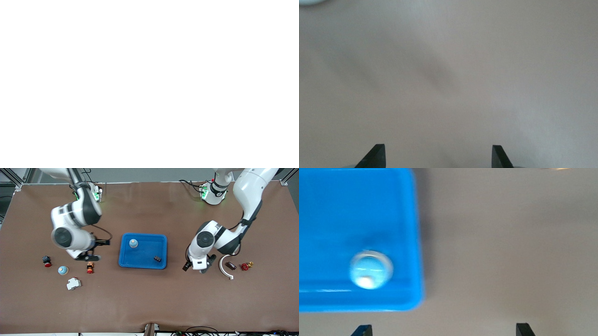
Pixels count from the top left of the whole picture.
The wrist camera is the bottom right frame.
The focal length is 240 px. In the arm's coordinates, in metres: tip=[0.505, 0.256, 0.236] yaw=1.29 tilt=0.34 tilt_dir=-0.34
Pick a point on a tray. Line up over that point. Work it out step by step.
Tray: at (415, 214)
Going straight down, the gripper lands at: (454, 211)
Offset right in the image ≈ -0.059 m
Offset up in the image ≈ -0.004 m
Image right, in the arm's axes = (cos(yaw), sin(yaw)) = (cos(1.29), sin(1.29)) = (0.277, 0.961)
Image up, in the arm's axes = (-sin(yaw), cos(yaw)) = (-0.961, 0.277)
Move = offset right × image right + offset up × image up = -0.059 × (0.277, 0.961) + (-0.004) × (-0.961, 0.277) = (-0.012, -0.058) m
Target = tip + move = (0.505, 0.256) + (-0.012, -0.058) = (0.493, 0.198) m
Distance to move = √((-0.012)² + (-0.058)²) = 0.059 m
Lined up before the move (within 0.02 m)? 0.059 ≥ 0.02, so no
